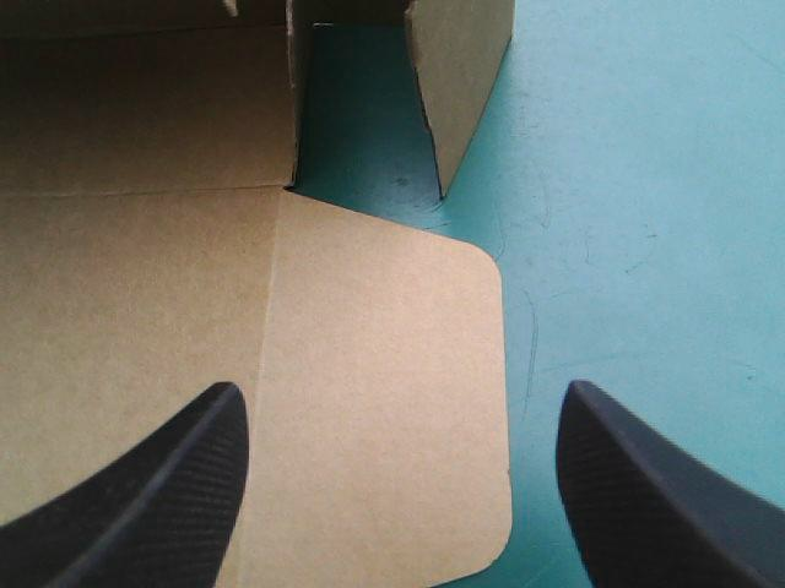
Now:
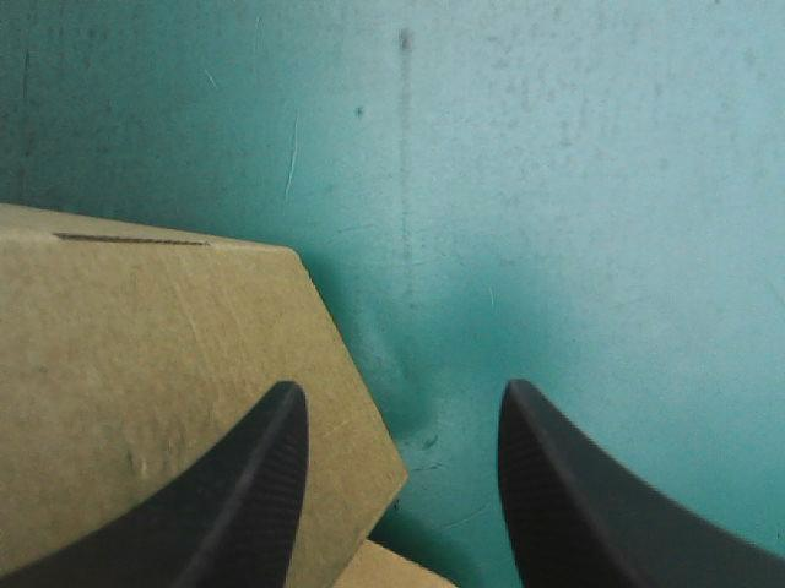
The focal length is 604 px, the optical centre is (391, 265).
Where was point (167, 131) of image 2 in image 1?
out of view
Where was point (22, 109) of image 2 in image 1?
out of view
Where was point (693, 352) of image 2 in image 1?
[686, 95]
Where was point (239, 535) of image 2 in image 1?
on the gripper
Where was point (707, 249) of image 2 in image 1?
[681, 19]
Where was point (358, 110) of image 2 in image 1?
out of view
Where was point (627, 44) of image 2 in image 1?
out of view
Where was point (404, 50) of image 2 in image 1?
out of view
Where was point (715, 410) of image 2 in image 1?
[718, 139]
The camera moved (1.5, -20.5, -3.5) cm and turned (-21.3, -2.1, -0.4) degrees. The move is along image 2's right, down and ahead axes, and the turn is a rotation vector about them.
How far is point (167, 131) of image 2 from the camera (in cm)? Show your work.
Same point in image 1: out of view, so can't triangulate
Depth by eye ≈ 29.6 cm
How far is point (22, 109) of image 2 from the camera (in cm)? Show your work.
Same point in image 1: out of view, so can't triangulate
Depth by eye ≈ 30.8 cm
